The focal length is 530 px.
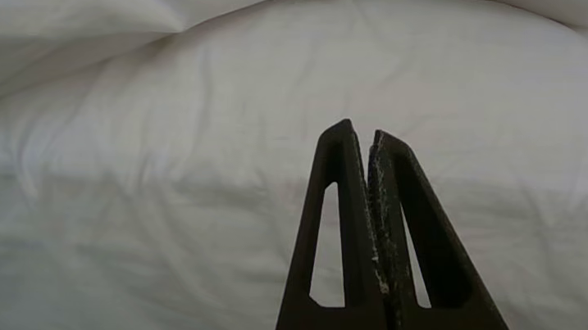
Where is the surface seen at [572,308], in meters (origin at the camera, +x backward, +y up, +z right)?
(-0.257, -0.073, 0.141)

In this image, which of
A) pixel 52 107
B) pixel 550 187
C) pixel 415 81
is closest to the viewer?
pixel 550 187

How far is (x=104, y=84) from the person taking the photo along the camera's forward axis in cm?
29.9

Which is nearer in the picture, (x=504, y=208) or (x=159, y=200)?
(x=504, y=208)

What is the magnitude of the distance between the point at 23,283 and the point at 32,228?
5.2 cm

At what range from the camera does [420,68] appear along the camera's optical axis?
0.274 meters

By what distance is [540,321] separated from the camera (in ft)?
0.864

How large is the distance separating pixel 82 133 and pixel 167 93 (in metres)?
0.051

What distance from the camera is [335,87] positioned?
0.893 feet

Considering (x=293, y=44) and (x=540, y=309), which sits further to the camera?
(x=293, y=44)

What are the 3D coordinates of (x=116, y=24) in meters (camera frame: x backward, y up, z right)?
(-0.272, 0.071, -0.089)

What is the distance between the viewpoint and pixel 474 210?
248mm

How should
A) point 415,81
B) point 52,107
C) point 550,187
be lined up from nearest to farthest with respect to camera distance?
1. point 550,187
2. point 415,81
3. point 52,107

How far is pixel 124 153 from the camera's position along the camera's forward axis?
0.934 ft

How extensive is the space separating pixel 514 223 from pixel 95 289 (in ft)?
0.802

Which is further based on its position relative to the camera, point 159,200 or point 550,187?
point 159,200

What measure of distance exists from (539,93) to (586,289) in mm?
102

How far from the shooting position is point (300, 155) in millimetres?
260

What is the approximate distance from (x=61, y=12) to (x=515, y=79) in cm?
22.6

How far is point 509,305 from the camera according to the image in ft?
0.863

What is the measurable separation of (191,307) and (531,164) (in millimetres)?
202

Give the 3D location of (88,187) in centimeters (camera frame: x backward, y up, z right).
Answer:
(-29.2, -1.2, -11.1)

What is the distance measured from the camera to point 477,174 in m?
0.246
